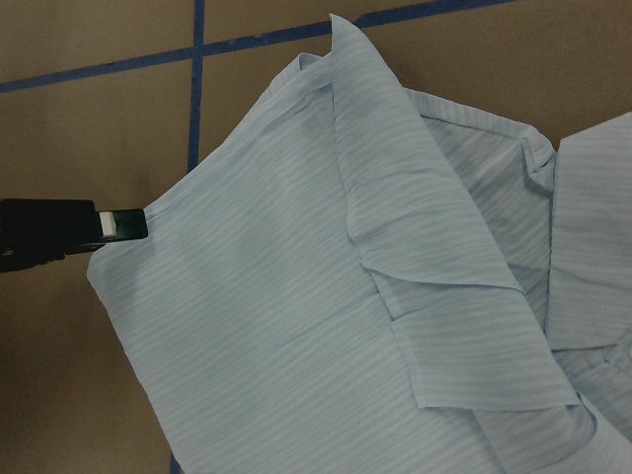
- The spot at pixel column 530, row 42 is how far from the camera?
A) 508 mm B) 275 mm C) 940 mm
- B) 275 mm
- i need the depth for the spot at pixel column 551, row 323
A) 126 mm B) 259 mm
- B) 259 mm
- What distance is the spot at pixel column 380, row 323 from the camera at?
A) 293 mm B) 485 mm
- A) 293 mm
- Estimate how far from the lens the spot at pixel column 369, row 435 is.
A) 140 mm B) 289 mm
- B) 289 mm
